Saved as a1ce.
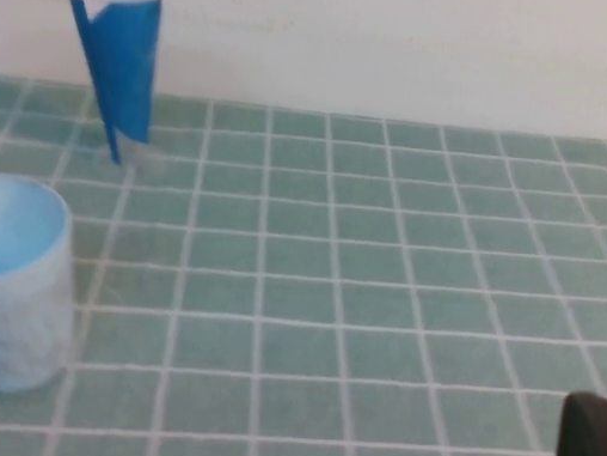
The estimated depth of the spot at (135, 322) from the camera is 40 cm.
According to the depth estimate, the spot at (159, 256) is 44 cm from the camera.
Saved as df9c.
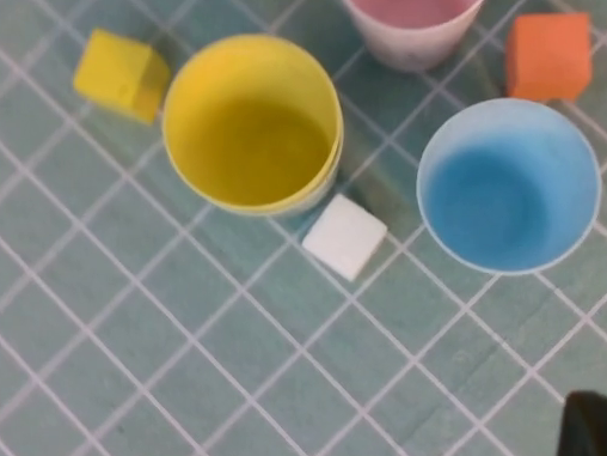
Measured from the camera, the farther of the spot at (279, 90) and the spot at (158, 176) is the spot at (158, 176).
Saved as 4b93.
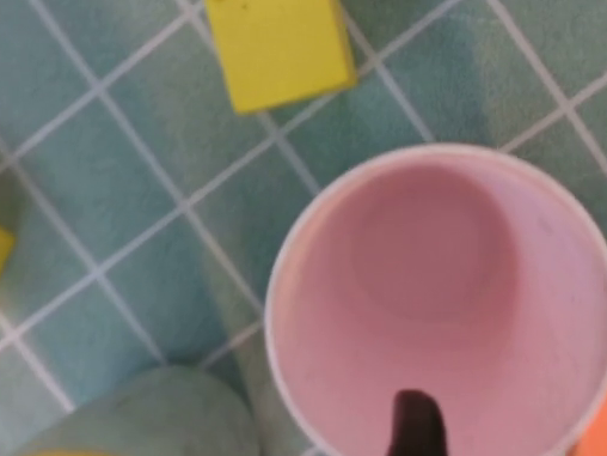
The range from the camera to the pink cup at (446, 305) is 24 cm.
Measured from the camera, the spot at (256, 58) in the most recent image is 21 cm away.
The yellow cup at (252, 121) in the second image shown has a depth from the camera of 38 cm.
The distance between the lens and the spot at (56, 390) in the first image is 36 cm.
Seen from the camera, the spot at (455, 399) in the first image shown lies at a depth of 38 cm.
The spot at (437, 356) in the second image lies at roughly 40 cm from the camera.
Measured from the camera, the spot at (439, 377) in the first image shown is 39 cm away.
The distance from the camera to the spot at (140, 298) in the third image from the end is 41 cm.
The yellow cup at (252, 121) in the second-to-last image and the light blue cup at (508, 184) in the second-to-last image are 14 cm apart.
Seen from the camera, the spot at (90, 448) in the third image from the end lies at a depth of 34 cm.
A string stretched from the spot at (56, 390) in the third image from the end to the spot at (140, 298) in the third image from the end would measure 7 cm.
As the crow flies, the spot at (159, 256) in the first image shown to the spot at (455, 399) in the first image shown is 19 cm.
